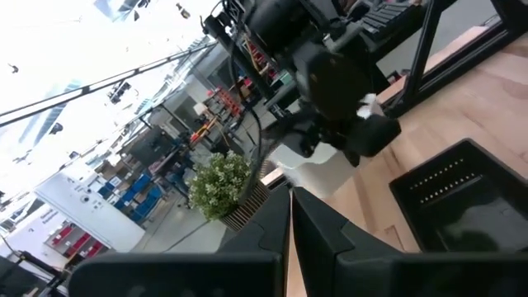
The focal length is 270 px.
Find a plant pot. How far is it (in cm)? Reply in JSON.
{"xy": [237, 219], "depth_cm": 59.7}
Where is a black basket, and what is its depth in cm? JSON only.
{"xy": [460, 195], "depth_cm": 35.7}
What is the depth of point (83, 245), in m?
4.96
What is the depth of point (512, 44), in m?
0.51
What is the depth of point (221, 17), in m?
1.03
